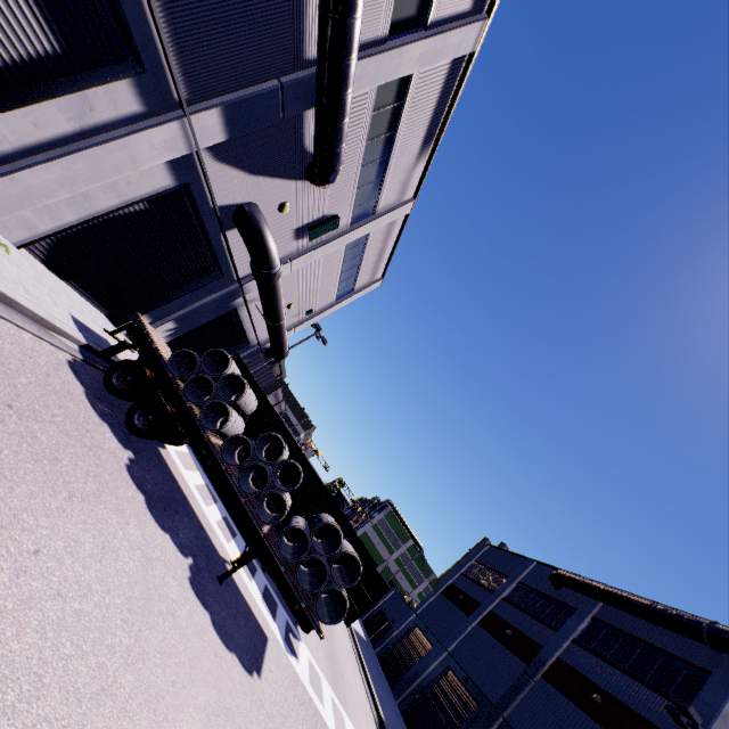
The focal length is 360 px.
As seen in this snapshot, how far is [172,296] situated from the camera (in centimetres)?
1430

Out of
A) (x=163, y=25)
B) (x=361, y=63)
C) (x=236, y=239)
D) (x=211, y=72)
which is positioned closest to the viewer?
(x=163, y=25)

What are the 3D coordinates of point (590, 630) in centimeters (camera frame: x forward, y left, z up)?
(2147, -1332, -1567)

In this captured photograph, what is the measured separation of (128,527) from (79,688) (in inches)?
123

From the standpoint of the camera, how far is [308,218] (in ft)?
49.5

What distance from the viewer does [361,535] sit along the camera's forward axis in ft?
249

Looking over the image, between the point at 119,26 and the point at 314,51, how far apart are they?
439 centimetres

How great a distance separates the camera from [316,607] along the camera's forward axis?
29.6ft

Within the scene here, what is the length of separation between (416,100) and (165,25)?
8.74 meters

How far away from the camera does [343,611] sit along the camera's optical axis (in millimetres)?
9281

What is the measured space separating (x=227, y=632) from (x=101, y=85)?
11529 mm

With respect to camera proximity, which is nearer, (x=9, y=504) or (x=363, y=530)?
(x=9, y=504)

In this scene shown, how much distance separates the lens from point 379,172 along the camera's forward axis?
15.6m

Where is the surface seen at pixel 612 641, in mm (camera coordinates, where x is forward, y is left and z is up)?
(19969, -13573, -15195)

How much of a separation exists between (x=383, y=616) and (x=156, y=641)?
4083 centimetres

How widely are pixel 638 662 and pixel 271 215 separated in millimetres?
26963

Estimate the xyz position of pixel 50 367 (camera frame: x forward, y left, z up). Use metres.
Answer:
(7.54, 6.49, -0.06)

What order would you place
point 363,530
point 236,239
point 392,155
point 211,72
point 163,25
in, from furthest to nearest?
point 363,530
point 392,155
point 236,239
point 211,72
point 163,25

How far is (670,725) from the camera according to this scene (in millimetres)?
14977

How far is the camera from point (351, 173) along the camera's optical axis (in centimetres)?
1433

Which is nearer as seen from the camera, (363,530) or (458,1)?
(458,1)

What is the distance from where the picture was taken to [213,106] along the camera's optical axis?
8.70 m

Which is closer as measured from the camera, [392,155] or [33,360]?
[33,360]
